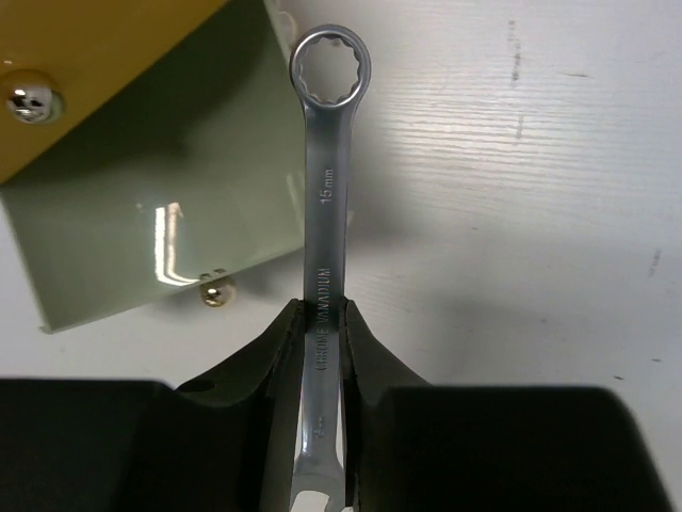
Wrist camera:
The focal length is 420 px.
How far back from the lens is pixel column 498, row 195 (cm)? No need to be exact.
About 25 centimeters

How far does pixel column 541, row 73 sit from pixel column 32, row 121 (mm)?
About 256 millimeters

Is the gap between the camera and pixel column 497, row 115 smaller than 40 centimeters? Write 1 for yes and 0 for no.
1

